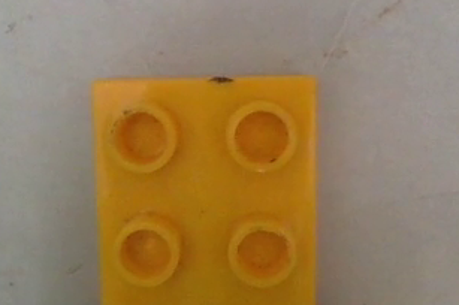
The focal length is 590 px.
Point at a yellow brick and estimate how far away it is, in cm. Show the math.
Location: (202, 160)
Opposite edges: (102, 284), (314, 284)
Size in pixels = 314 - 102 = 212 px
Actual size ≈ 3.0 cm
Depth = focal length * actual size / size in pixels = 590 * 3.0 / 212 = 8.3 cm
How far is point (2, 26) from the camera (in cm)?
9.1
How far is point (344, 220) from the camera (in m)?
0.092
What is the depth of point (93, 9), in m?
0.090
